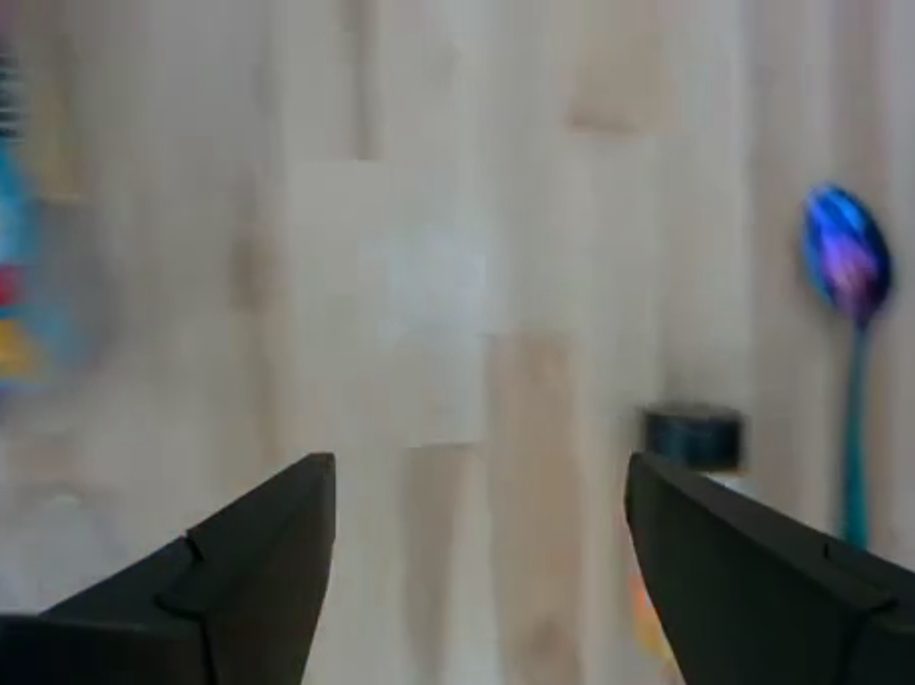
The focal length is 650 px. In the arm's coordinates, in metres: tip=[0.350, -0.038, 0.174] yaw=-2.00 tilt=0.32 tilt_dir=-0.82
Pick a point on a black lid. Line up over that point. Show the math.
Black lid: pixel (694, 432)
Where the gripper would land: (400, 383)
Gap right in the image ≈ 0.122 m
Gap up in the image ≈ -0.019 m
Image right, in the arm's axes = (cos(yaw), sin(yaw)) = (cos(-2.00), sin(-2.00)) = (-0.416, -0.909)
Image up, in the arm's axes = (-sin(yaw), cos(yaw)) = (0.909, -0.416)
Move = gap right * image right + gap up * image up = 0.122 * (-0.416, -0.909) + (-0.019) * (0.909, -0.416) = (-0.068, -0.103) m
Goal = tip + move = (0.350, -0.038) + (-0.068, -0.103) = (0.282, -0.141) m
Length of the move = sqrt((-0.068)^2 + (-0.103)^2) = 0.123 m
Lined up already (within 0.02 m)? 0.123 >= 0.02, so no
